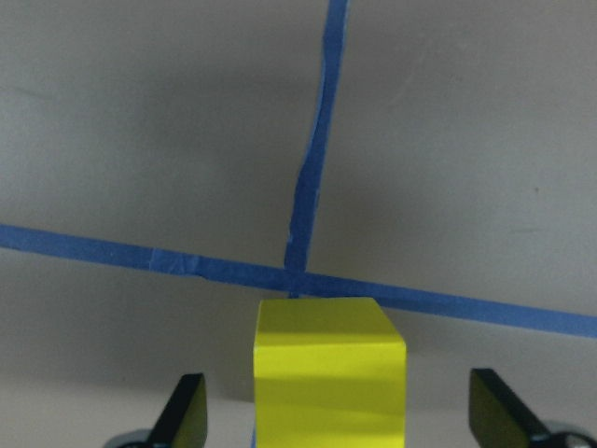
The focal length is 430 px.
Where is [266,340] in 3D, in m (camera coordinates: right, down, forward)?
(-0.012, 0.038, 0.142)

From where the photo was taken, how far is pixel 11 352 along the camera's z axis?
18.2cm

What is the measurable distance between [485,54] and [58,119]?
0.18 metres

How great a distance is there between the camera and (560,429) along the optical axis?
19.8cm

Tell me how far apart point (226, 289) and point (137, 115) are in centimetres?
8.0

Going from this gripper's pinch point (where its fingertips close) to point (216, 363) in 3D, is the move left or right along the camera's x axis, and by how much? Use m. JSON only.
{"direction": "left", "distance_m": 0.049}

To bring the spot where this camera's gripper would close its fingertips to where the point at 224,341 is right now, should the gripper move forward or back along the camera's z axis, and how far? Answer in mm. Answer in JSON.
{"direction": "forward", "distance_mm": 26}

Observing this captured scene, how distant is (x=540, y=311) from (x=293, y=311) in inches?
4.41

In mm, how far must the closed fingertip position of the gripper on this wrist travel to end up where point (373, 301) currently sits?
37

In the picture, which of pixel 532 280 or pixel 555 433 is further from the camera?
pixel 532 280

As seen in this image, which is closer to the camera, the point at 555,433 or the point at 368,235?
the point at 555,433

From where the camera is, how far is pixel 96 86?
0.17 m

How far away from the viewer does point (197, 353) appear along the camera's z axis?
0.19 metres

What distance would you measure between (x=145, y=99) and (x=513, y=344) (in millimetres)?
190

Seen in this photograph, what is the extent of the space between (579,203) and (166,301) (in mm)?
183

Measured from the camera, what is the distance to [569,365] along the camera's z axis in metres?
0.20

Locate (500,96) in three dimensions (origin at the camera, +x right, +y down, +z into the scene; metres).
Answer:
(0.083, -0.053, 0.180)

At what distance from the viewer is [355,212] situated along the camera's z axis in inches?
7.22

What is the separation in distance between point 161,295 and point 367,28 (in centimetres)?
13.9

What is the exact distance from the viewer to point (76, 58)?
17.1cm

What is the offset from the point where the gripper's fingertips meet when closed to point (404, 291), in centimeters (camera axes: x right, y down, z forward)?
(3.2, -2.9, 2.7)

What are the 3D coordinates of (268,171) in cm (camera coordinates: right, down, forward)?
(-1.4, -2.2, 18.0)

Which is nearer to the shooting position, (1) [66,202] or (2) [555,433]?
(2) [555,433]

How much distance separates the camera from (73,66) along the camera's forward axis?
0.17 meters

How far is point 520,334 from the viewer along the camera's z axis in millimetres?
193
